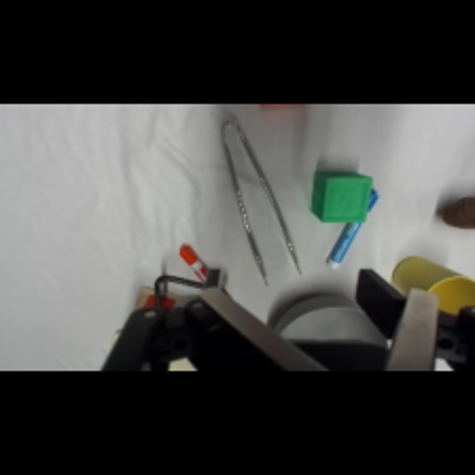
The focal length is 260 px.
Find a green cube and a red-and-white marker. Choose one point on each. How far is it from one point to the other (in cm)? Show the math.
Green cube: pixel (338, 196), depth ≈ 31.3 cm
Red-and-white marker: pixel (189, 255), depth ≈ 37.9 cm
Difference across the image ≈ 20.8 cm
Depth difference = 37.9 - 31.3 = 6.6 cm
Distance = sqrt(difference across the image^2 + depth difference^2) = sqrt(20.8^2 + 6.6^2) = 21.8 cm
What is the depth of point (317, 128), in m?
0.33
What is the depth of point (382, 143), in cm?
33.8
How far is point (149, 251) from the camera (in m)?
0.39
